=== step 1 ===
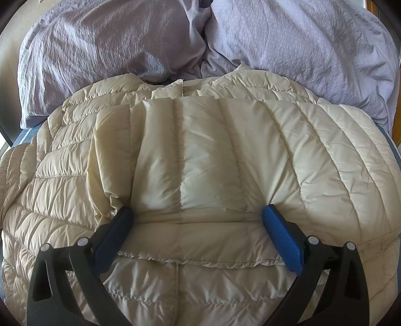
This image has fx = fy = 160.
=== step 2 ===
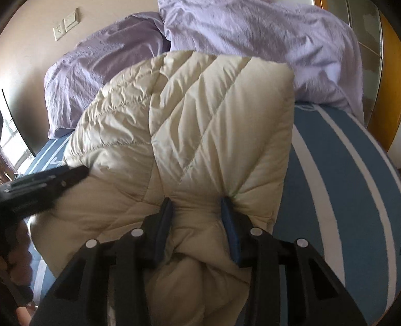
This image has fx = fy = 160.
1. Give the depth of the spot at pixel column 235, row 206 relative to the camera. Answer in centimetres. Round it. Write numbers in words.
ten centimetres
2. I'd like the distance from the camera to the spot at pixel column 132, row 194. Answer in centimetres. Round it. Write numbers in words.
twelve centimetres
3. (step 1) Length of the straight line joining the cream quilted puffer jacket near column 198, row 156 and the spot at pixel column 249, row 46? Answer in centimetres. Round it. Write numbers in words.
twenty centimetres
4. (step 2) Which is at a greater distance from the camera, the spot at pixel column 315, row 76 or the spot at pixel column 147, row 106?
the spot at pixel column 315, row 76
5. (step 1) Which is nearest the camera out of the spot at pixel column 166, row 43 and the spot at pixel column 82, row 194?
the spot at pixel column 82, row 194
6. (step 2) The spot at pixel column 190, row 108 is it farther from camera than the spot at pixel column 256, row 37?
no
